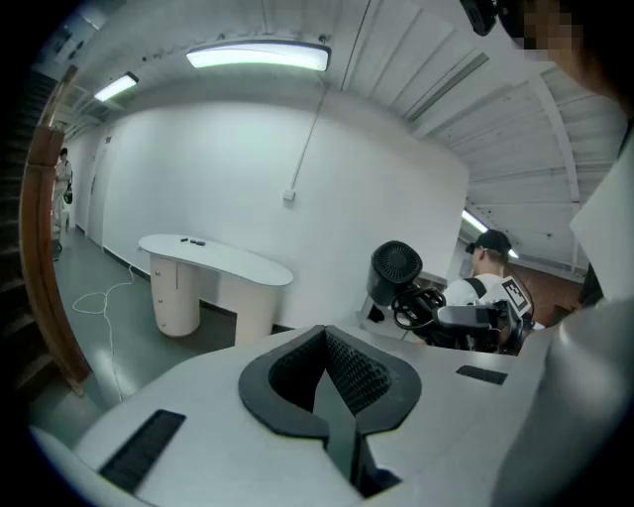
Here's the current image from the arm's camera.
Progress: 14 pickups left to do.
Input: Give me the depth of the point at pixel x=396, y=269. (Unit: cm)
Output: 19 cm from the camera.
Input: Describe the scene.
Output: This is a wide, fisheye view of an indoor room with white walls and a grey-green floor. A white table with rounded ends stands by the wall, and a white cable trails across the floor. A person in a dark cap is on the right near some black equipment, and another person stands far off on the left.
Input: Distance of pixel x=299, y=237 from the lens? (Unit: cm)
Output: Close to 130 cm.
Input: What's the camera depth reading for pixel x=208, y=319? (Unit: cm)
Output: 123 cm.
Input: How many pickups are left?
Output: 14 pickups
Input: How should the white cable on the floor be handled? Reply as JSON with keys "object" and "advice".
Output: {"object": "white cable", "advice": "Lift it gently without yanking, and coil it loosely so nobody trips."}
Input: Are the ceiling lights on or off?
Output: Switched on
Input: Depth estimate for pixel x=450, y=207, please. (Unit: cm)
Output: Around 133 cm.
